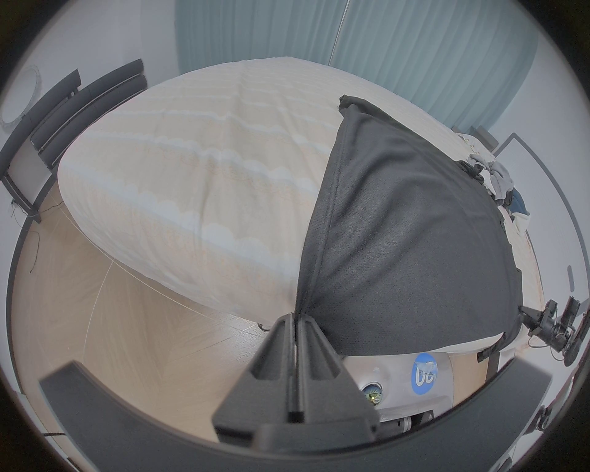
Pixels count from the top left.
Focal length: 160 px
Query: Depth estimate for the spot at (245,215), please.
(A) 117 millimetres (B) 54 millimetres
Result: A
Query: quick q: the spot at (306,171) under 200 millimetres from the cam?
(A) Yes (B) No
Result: A
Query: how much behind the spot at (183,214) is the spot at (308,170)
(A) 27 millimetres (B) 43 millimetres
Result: B
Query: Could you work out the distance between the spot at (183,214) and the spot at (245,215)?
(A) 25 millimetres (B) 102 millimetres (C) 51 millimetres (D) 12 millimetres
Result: C
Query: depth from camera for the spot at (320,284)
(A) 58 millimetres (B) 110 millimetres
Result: B
